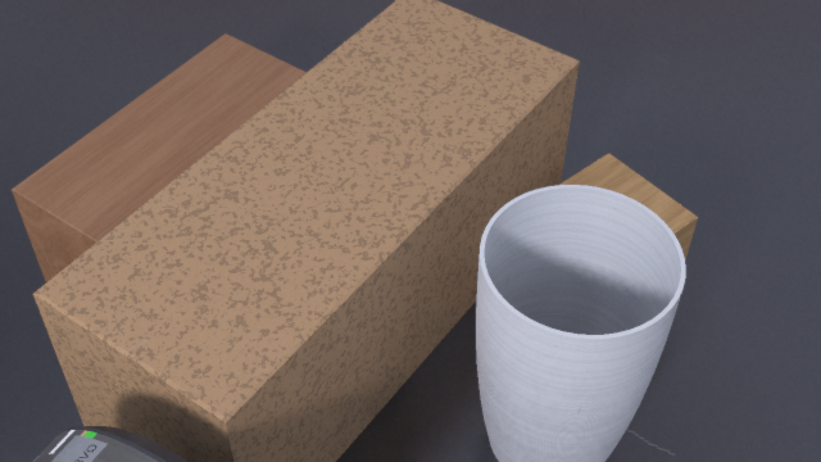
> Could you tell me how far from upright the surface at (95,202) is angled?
About 90°.
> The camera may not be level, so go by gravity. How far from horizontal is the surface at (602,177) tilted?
About 0°.
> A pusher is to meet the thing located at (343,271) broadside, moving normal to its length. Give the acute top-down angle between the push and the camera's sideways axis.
About 35°.
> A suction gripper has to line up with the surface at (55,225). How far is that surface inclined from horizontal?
About 89°.
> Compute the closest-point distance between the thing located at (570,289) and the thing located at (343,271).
About 0.8 in.
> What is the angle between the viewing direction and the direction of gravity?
About 43°.
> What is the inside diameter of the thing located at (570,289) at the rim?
About 1.8 in.
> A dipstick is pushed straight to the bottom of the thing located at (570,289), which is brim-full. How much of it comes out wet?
About 2.8 in.
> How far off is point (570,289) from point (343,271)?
About 2.7 in.
